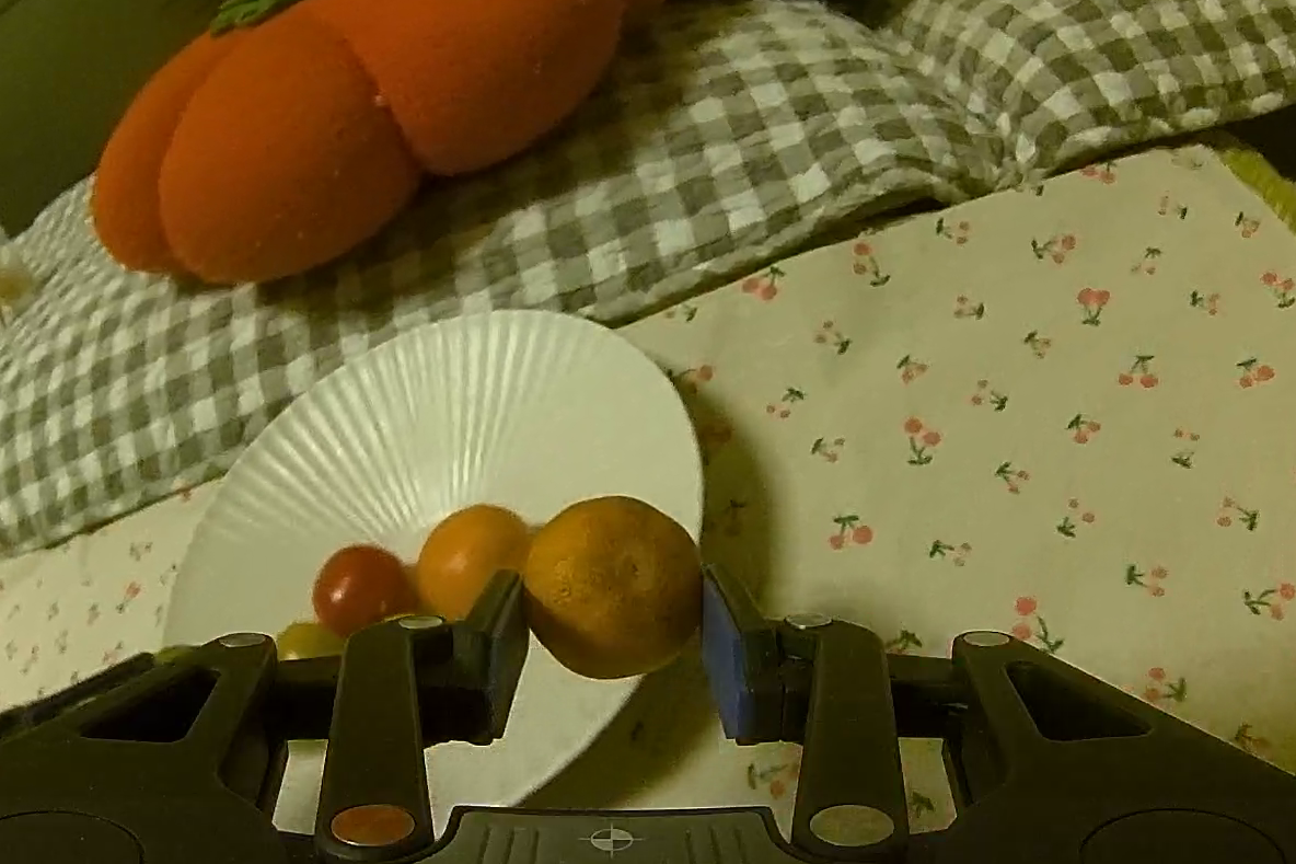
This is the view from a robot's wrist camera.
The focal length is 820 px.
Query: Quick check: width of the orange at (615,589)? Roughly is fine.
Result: ~28 millimeters
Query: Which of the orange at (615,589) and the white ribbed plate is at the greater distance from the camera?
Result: The white ribbed plate
